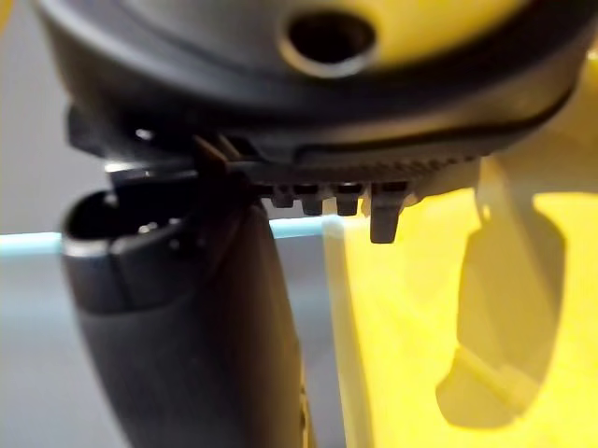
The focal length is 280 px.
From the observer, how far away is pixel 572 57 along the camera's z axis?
0.184 feet

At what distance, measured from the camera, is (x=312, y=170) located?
69mm

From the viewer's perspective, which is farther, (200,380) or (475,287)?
(475,287)

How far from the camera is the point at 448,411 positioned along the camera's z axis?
163mm

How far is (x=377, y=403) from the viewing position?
0.212m

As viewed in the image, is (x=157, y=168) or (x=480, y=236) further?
(x=480, y=236)

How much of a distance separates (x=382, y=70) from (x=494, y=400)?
7.04 inches

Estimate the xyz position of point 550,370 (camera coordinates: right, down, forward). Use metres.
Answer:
(0.118, 0.068, 0.134)

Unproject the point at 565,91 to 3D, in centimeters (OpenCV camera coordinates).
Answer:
(6.0, -3.1, 6.4)

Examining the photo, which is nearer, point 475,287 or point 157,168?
point 157,168

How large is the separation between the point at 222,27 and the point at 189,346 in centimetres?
5.6

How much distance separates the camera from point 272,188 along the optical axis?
8.8 centimetres

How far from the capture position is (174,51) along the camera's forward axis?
0.049 meters

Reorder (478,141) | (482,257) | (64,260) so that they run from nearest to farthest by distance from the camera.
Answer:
1. (64,260)
2. (478,141)
3. (482,257)

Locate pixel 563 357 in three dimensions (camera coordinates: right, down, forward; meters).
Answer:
(0.122, 0.061, 0.131)

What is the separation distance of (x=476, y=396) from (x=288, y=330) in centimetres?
13.9

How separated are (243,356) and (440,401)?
0.158 m

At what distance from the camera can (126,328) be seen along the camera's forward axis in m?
0.047

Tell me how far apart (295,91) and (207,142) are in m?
0.022

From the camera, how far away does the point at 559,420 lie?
0.129 m

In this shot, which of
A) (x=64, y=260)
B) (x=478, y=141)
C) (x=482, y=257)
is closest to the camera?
(x=64, y=260)

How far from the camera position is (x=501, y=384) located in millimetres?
148
